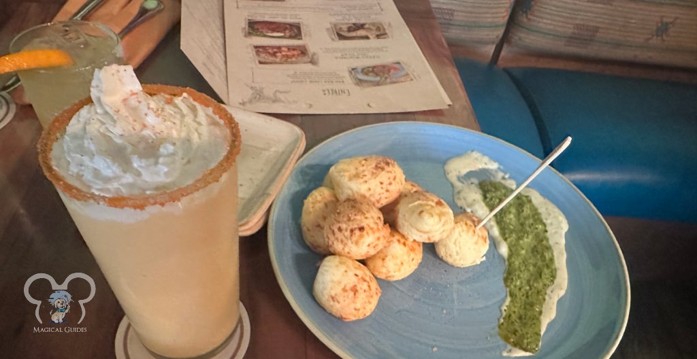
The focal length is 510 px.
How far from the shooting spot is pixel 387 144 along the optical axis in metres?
0.75

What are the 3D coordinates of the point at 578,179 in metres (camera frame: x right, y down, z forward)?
(0.55, 0.00, 1.20)

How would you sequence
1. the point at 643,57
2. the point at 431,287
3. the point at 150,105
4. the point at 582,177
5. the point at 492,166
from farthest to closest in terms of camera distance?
the point at 643,57 > the point at 582,177 > the point at 492,166 > the point at 431,287 > the point at 150,105

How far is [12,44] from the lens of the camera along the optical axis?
23.6 inches

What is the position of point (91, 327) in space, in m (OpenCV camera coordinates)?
(-0.25, 0.14, 0.49)

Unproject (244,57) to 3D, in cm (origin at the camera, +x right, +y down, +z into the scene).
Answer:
(-18, -21, 85)

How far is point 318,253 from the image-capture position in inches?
22.7

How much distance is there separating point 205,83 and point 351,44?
0.94 ft

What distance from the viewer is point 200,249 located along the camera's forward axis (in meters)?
0.37

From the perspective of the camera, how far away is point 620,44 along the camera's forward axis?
151cm

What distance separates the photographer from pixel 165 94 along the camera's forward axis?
1.22 ft

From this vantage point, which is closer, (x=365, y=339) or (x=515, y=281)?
(x=365, y=339)

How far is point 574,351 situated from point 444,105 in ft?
1.43

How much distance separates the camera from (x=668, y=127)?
1.29 m

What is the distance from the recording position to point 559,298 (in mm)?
606

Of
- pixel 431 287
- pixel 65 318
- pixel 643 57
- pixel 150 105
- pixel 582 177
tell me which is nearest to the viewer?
pixel 150 105

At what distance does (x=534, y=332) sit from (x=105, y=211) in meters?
0.46

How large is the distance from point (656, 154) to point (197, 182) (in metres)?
1.25

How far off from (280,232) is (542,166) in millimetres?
334

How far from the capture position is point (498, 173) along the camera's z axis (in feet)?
2.53

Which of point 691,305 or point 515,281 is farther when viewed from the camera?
point 691,305

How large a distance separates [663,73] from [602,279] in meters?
1.22

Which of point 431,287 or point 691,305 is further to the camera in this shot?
point 691,305
